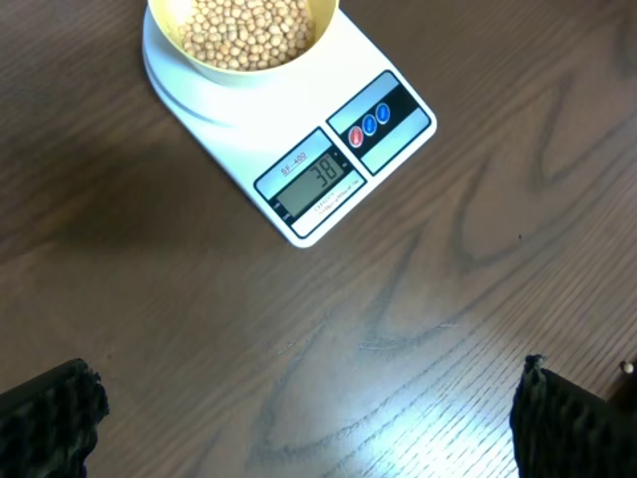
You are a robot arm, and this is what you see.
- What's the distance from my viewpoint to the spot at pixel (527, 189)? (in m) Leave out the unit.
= 0.358
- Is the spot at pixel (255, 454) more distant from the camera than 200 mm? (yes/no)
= yes
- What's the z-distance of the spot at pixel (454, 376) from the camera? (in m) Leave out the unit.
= 0.328
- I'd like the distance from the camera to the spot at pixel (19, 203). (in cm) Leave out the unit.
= 31.2
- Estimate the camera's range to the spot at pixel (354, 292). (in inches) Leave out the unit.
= 13.0
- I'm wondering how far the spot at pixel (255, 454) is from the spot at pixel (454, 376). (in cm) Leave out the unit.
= 15.8
